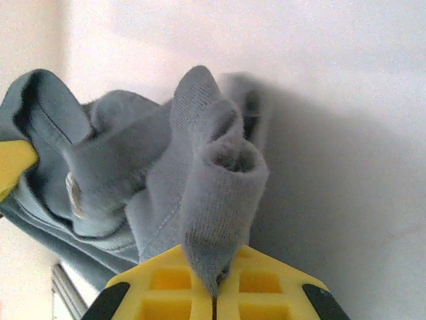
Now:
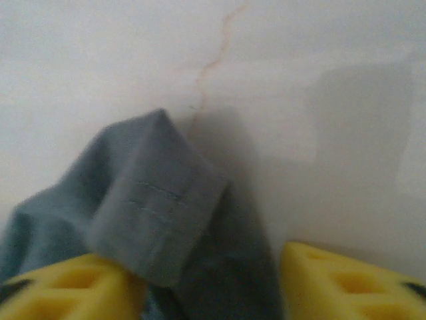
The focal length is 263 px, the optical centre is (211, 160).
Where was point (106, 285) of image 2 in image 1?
on the gripper
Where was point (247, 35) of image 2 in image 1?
out of view
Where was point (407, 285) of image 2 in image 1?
on the gripper
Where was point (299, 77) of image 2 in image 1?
out of view
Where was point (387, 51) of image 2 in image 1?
out of view
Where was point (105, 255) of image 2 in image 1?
on the gripper
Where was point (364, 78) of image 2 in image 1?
out of view
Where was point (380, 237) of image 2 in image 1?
out of view
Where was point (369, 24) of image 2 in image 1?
out of view
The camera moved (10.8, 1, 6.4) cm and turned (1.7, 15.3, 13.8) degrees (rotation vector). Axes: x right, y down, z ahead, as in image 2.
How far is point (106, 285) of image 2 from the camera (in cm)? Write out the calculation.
Same point in image 1: it moves with the camera, so can't triangulate
Depth ≈ 6.2 cm
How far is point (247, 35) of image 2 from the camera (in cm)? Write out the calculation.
Same point in image 1: out of view, so can't triangulate
Depth ≈ 8.5 cm
